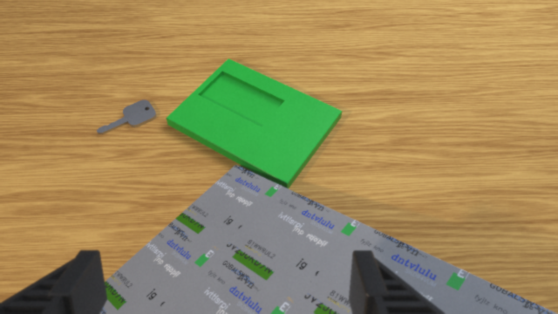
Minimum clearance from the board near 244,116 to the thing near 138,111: 0.014m
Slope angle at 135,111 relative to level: 0 degrees
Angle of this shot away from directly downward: 36 degrees
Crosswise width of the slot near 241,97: 0.035m
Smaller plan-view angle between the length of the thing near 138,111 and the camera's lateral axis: 34 degrees
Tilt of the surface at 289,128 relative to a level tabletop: 0 degrees
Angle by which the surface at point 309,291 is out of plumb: 69 degrees
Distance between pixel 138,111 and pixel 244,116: 0.092m
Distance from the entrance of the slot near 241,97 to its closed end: 0.004m
